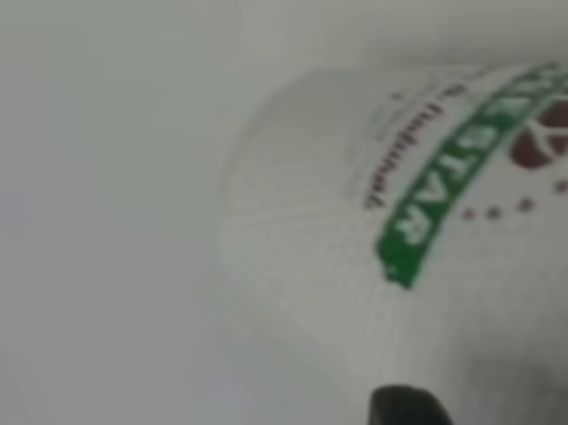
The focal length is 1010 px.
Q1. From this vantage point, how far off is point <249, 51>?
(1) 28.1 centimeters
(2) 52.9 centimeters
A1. 1

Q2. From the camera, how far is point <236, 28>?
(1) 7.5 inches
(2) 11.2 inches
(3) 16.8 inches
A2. 2

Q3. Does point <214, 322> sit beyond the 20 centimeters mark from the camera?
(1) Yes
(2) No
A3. 1

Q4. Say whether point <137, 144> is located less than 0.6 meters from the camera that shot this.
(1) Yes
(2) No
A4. 1

